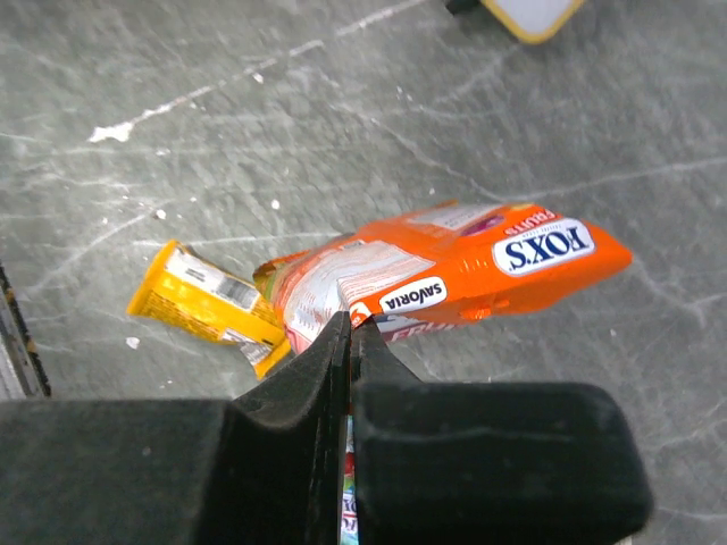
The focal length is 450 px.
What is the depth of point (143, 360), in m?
0.357
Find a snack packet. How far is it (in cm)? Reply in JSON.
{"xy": [448, 266], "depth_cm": 14.7}
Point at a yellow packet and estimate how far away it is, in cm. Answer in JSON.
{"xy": [187, 294], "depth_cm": 34.2}
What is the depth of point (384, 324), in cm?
14.2
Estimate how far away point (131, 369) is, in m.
0.356
